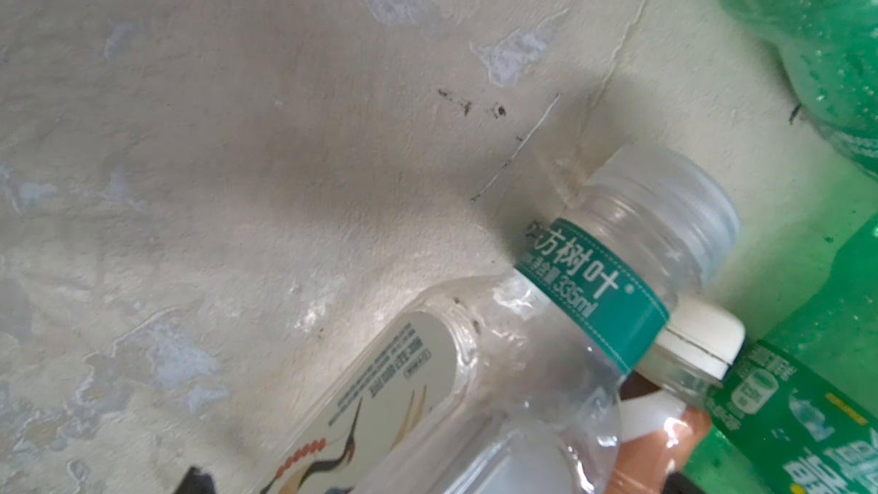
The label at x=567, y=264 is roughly 2 cm across.
